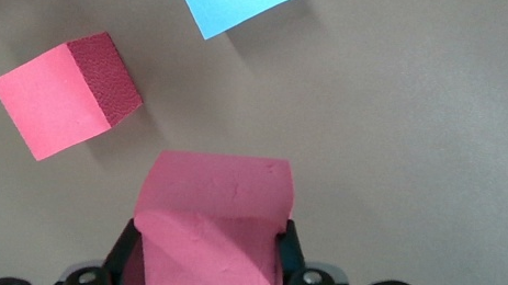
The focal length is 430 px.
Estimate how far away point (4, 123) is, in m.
0.346
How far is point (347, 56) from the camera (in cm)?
29.3
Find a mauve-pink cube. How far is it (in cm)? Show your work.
Location: (66, 97)
Edges: (14, 123), (124, 66)
Span in pixels = sqrt((124 - 14)^2 + (123 - 66)^2) = 124 px
Actual span ≈ 8.2 cm
Distance from the camera = focal length * actual span / span in pixels = 430 * 8.2 / 124 = 28.4 cm
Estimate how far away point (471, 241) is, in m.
0.316
